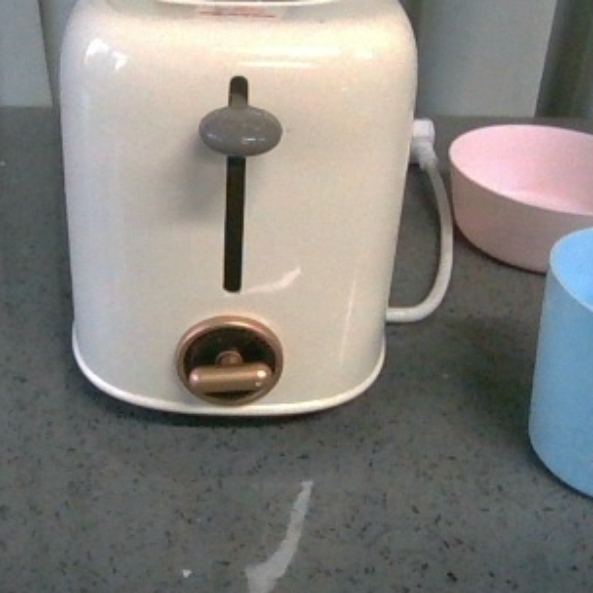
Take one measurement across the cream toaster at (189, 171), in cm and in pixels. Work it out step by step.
Physical size ≈ 12.1 cm
Edge pixels: (65, 171), (404, 171)
Apparent size = 404 - 65 = 339 px
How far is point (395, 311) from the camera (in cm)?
37.8
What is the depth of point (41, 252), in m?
0.45
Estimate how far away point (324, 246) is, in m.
0.27
